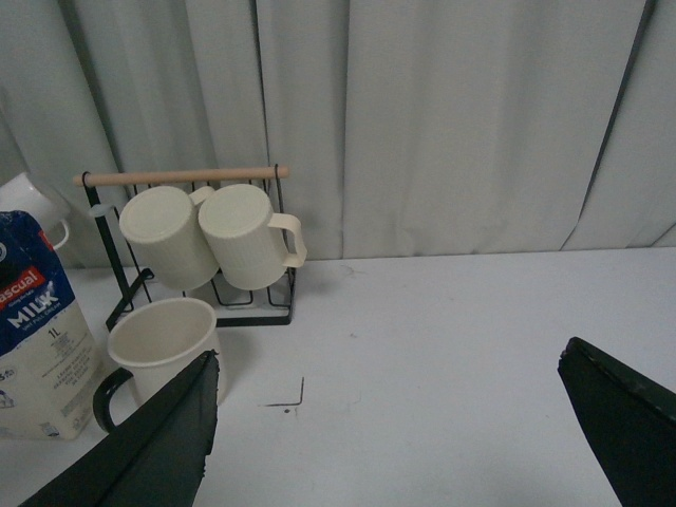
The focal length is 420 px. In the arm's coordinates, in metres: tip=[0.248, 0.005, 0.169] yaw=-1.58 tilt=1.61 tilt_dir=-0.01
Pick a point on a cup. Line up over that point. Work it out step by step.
Cup: pixel (160, 338)
Where the gripper would land: below the picture
Error right in the picture ≈ -0.195 m
Error up in the picture ≈ 0.258 m
Picture right, in the arm's axes = (cos(yaw), sin(yaw)) = (cos(-1.58), sin(-1.58)) = (-0.009, -1.000)
Picture up, in the arm's axes = (-sin(yaw), cos(yaw)) = (1.000, -0.009)
Move = error right * picture right + error up * picture up = -0.195 * (-0.009, -1.000) + 0.258 * (1.000, -0.009) = (0.260, 0.193) m
New position = tip + move = (0.248, 0.005) + (0.260, 0.193) = (0.508, 0.198) m
Length of the move = sqrt(0.260^2 + 0.193^2) = 0.324 m
Lined up already (within 0.02 m)? 0.324 >= 0.02, so no
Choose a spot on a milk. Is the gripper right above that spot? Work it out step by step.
Milk: pixel (37, 338)
Where the gripper would land: below the picture
Error right in the picture ≈ -0.260 m
Error up in the picture ≈ 0.192 m
Picture right, in the arm's axes = (cos(yaw), sin(yaw)) = (cos(-1.58), sin(-1.58)) = (-0.009, -1.000)
Picture up, in the arm's axes = (-sin(yaw), cos(yaw)) = (1.000, -0.009)
Move = error right * picture right + error up * picture up = -0.260 * (-0.009, -1.000) + 0.192 * (1.000, -0.009) = (0.194, 0.258) m
New position = tip + move = (0.248, 0.005) + (0.194, 0.258) = (0.442, 0.263) m
Length of the move = sqrt(0.194^2 + 0.258^2) = 0.323 m
Lined up (within 0.02 m)? 0.323 >= 0.02, so no
